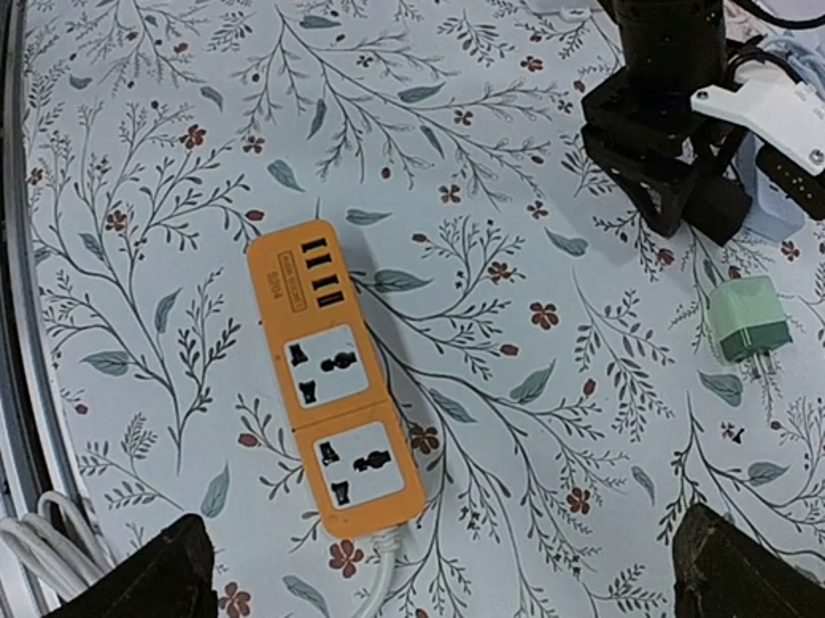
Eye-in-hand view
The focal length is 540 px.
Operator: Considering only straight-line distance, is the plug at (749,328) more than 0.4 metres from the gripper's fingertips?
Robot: no
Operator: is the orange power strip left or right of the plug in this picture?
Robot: left
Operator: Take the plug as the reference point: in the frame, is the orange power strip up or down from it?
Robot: down
